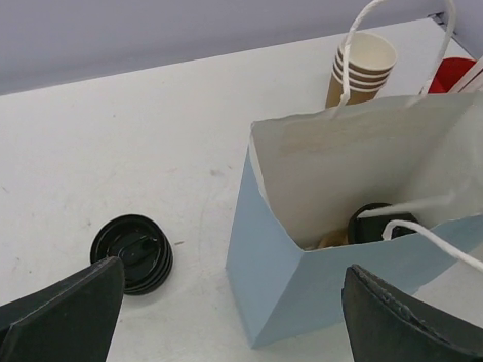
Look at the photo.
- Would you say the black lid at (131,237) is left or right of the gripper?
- left
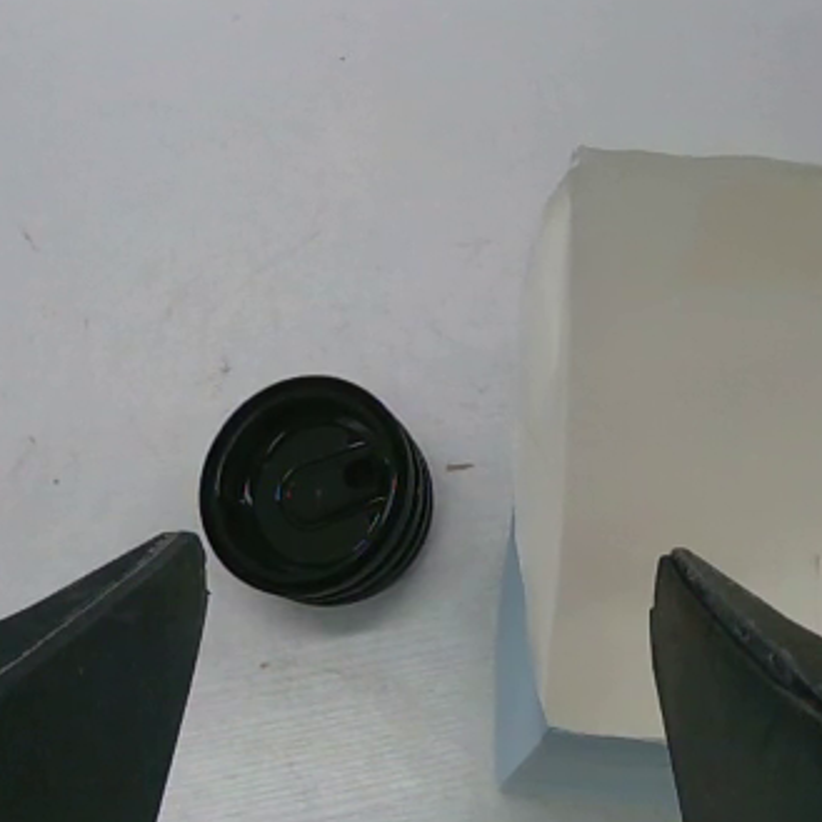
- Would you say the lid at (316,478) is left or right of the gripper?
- left
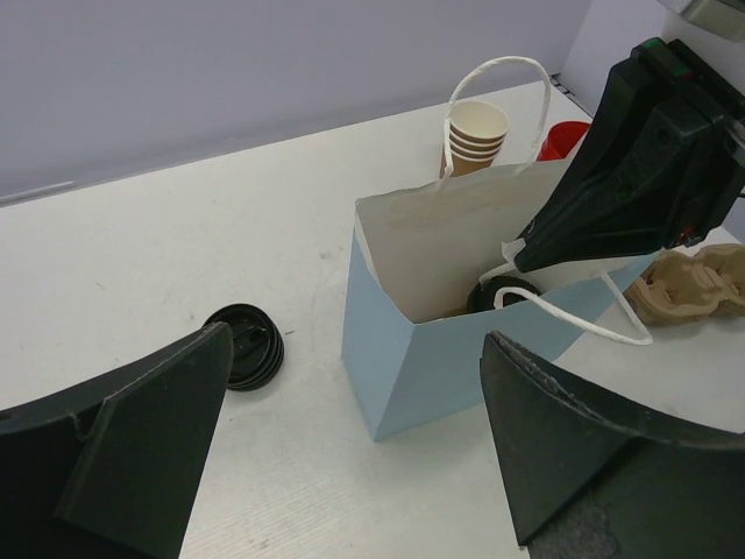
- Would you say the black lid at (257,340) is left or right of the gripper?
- left
